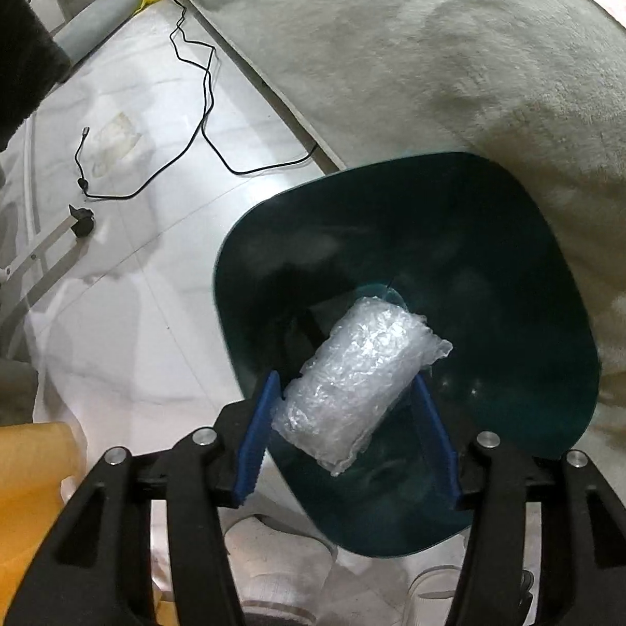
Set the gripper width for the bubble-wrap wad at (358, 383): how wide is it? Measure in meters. 0.035 m
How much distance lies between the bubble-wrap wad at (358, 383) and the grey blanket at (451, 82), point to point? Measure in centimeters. 19.6 cm
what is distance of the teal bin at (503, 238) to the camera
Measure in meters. 0.226 m
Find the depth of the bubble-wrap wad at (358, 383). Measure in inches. 4.2 in
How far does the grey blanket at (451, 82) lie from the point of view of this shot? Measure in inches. 6.7 in
